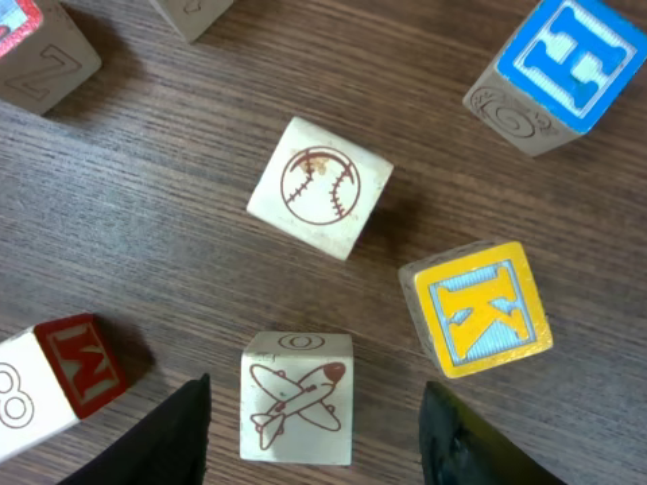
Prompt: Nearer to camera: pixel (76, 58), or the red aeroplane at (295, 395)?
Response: red aeroplane at (295, 395)

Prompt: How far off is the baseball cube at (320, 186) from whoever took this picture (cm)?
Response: 11.5

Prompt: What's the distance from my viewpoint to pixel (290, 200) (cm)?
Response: 11.5

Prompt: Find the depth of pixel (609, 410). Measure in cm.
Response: 14.3

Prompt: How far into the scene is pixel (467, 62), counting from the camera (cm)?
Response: 14.4

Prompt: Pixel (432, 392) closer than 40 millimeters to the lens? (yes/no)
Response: No.

